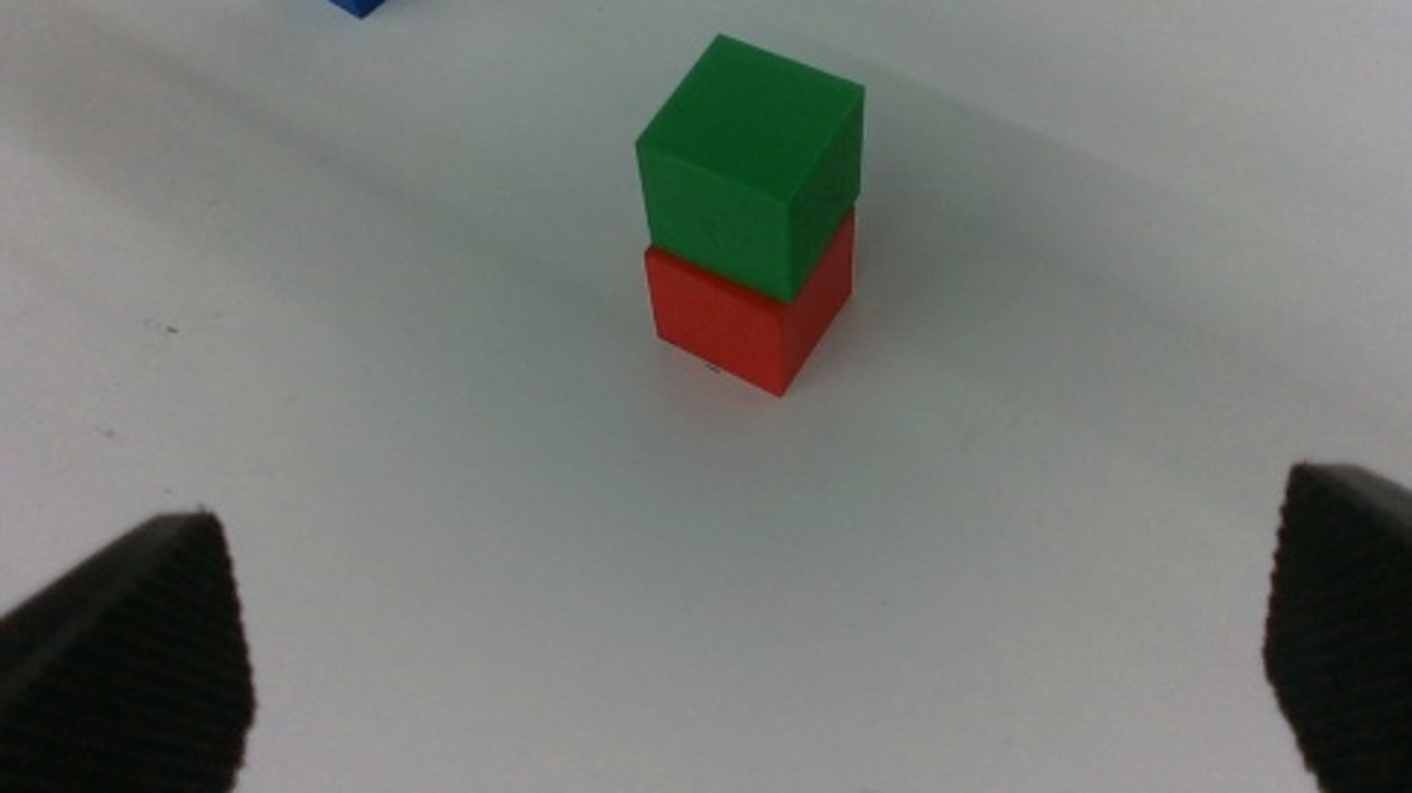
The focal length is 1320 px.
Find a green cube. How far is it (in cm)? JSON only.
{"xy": [748, 150], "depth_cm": 37.3}
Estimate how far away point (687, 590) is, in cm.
40.5
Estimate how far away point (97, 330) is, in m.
0.468
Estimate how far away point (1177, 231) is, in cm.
47.4
